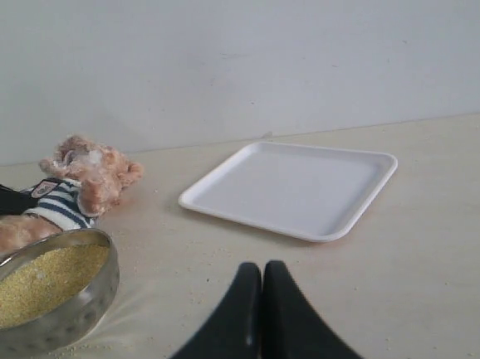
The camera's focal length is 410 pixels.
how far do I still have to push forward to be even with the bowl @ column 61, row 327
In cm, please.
Approx. 18.7 cm.

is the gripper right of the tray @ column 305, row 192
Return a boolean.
False

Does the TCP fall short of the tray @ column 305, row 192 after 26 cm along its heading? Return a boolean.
True

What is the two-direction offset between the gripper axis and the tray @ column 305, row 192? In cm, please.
Right: 5.9 cm, down: 12.7 cm.

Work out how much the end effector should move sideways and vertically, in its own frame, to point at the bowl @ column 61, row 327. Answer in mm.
Left: 169 mm, down: 168 mm.

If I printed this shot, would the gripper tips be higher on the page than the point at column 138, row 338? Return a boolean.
True.

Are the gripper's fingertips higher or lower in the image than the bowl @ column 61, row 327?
Higher.

